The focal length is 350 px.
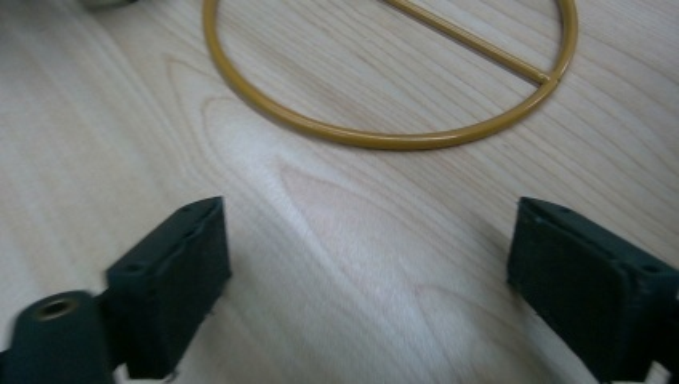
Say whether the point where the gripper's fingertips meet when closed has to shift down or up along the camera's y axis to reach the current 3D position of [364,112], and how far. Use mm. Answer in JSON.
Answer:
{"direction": "up", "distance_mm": 37}

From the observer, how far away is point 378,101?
13.7 centimetres

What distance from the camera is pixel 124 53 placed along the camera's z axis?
0.149 m

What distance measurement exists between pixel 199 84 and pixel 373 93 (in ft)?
0.234

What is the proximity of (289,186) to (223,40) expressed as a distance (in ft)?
0.259

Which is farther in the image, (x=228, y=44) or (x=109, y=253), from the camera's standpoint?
(x=228, y=44)

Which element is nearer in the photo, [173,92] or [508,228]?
[508,228]

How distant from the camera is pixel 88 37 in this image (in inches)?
5.99

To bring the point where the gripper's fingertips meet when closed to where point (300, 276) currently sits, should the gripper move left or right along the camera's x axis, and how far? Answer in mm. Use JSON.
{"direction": "left", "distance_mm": 21}

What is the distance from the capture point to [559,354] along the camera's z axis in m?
0.097

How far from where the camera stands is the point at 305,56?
0.149m

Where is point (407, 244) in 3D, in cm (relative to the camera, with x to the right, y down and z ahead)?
(2.2, 1.7, 11.2)

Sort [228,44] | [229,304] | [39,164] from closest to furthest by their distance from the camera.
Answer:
[229,304], [39,164], [228,44]

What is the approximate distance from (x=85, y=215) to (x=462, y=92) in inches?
5.70

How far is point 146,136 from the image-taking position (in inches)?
5.13

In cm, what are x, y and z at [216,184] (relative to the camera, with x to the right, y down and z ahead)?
(-4.3, -0.2, 12.1)

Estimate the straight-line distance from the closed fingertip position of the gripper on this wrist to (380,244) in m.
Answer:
0.011

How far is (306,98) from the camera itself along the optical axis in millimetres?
138

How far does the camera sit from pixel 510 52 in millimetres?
149

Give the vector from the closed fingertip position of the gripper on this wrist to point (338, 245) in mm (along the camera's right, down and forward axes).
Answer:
(-9, 11, 0)

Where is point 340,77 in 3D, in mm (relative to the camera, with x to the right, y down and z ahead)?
(1, -47, 143)

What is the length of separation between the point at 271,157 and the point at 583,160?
115 millimetres

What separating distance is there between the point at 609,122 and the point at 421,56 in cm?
7.8

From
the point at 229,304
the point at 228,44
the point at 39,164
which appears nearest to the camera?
the point at 229,304

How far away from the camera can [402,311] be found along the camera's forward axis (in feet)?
0.338

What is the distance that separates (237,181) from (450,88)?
0.091 meters

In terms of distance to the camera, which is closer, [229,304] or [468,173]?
[229,304]
